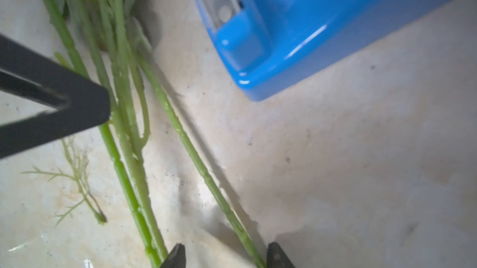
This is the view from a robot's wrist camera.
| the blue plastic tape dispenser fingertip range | 0.09m. |
